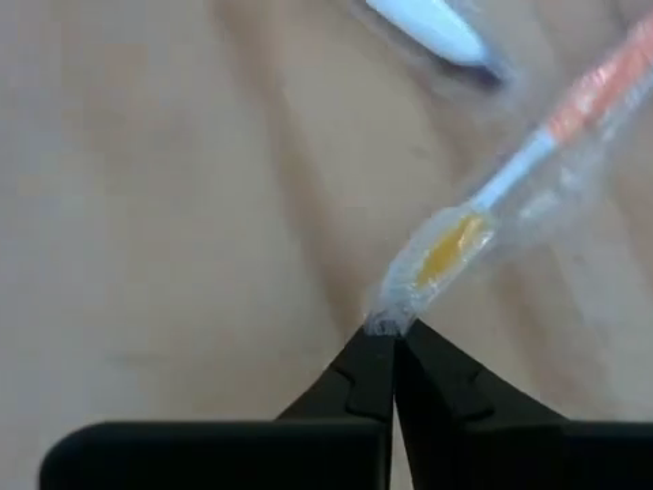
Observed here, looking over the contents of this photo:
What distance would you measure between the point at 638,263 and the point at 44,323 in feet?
0.559

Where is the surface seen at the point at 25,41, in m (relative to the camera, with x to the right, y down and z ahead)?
(-0.085, -0.058, 0.129)

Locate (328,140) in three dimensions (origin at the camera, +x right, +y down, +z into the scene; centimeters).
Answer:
(0.1, -3.0, 12.8)

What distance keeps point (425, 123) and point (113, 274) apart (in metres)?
0.098

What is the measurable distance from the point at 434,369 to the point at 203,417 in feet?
0.243

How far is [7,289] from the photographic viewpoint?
122 millimetres

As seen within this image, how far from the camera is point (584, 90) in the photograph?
0.428ft

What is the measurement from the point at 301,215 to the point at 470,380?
7.1 centimetres

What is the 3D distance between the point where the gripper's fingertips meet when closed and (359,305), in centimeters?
1.6

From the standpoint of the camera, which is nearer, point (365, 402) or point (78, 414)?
point (365, 402)

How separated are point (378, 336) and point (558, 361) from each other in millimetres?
68

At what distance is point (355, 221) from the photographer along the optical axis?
4.95 inches

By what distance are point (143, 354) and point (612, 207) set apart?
14.2cm

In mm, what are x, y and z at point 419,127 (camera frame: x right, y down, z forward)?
(28, -35, 129)

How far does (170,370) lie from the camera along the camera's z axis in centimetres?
12.1

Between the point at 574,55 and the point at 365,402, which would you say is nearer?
the point at 365,402

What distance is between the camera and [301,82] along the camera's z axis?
0.129 m

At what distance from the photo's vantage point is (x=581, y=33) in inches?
5.22

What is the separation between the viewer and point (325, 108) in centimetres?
12.9

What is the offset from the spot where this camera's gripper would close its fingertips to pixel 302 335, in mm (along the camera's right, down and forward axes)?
(-22, 5, 14)

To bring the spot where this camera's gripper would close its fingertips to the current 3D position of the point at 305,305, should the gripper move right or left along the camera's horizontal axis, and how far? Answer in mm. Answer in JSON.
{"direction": "left", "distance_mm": 21}

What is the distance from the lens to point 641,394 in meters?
0.123

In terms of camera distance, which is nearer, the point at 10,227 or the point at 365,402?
the point at 365,402

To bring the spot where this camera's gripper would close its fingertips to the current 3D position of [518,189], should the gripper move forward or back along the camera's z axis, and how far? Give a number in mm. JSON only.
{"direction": "forward", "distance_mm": 19}

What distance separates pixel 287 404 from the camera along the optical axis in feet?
0.396
